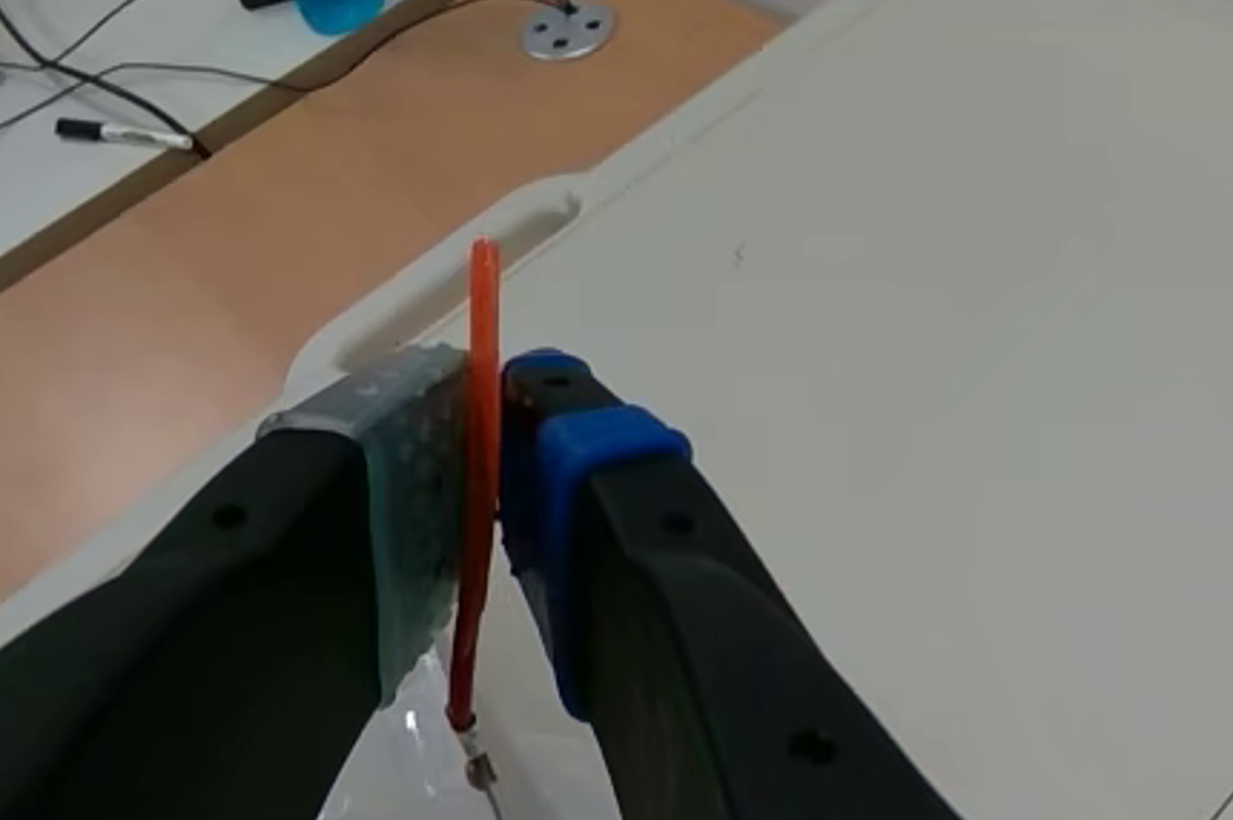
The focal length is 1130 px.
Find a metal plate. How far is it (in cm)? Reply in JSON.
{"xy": [557, 35], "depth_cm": 85.0}
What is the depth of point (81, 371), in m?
0.723
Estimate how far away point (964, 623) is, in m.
0.281
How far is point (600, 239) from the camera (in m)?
0.389
